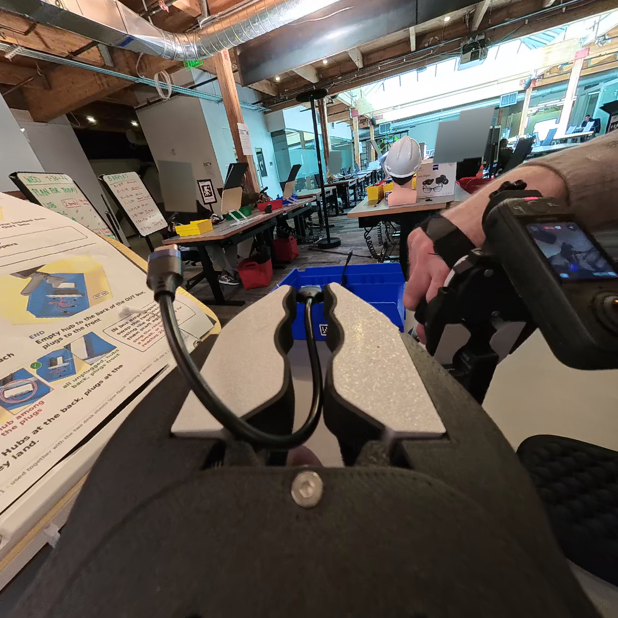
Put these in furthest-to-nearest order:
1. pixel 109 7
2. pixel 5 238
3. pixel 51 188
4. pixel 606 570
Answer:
pixel 109 7 → pixel 51 188 → pixel 5 238 → pixel 606 570

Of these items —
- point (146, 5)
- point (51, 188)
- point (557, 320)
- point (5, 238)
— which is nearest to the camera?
point (557, 320)

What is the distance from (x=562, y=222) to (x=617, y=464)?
0.950 ft

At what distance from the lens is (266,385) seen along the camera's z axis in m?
0.074

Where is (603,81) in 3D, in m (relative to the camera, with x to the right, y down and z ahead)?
(5.529, -4.276, 4.875)

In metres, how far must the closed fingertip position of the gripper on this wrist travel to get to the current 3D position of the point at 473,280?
0.128

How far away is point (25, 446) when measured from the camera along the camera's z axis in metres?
0.186

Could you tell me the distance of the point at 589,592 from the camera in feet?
0.683

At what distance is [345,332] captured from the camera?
94 millimetres

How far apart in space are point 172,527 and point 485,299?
22.6 centimetres

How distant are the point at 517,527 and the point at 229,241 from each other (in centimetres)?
259.4

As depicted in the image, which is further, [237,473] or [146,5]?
[146,5]

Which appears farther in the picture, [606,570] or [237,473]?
[606,570]

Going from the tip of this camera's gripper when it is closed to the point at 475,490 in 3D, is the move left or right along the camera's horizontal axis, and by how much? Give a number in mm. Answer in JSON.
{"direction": "right", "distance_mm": 33}

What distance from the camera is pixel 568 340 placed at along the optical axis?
12.8 cm

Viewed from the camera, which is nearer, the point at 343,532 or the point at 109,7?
the point at 343,532

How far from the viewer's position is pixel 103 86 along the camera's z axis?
444.2 cm

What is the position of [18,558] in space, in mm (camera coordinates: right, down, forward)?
(-334, 287, 299)

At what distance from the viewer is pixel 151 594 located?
0.124ft

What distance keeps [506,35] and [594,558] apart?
25.512 feet

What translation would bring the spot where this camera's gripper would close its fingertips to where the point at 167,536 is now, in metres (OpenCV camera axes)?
(-0.024, 0.049, -0.099)

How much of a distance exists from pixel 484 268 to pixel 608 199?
96 millimetres

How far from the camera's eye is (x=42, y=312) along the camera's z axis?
0.250 meters

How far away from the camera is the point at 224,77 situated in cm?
375.6

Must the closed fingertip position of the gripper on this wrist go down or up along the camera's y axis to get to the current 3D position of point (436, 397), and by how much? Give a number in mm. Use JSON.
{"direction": "down", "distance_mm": 35}

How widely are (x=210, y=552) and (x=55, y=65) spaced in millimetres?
7482

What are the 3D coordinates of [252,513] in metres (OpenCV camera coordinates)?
(-0.010, 0.036, 0.046)
